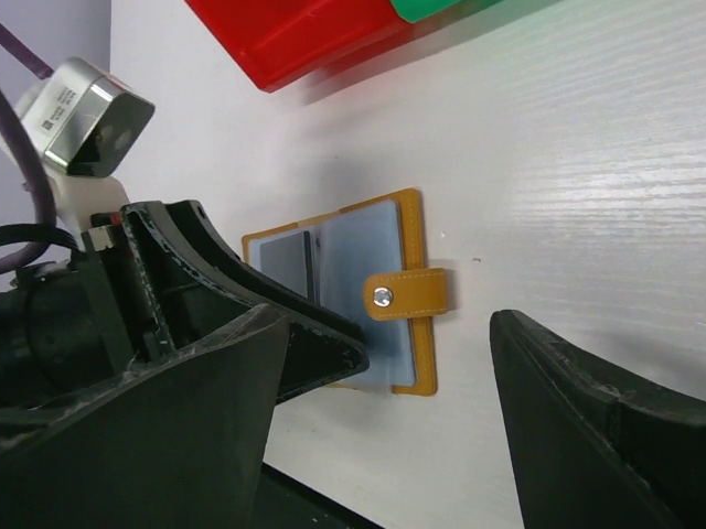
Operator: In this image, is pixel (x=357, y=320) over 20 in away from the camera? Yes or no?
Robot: no
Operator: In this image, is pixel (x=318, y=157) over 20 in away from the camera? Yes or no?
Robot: no
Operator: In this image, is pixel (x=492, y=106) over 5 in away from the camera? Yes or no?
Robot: yes
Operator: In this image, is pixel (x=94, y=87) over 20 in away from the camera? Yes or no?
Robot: no
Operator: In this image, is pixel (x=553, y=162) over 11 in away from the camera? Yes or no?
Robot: no
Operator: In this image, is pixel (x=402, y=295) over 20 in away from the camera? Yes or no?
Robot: no
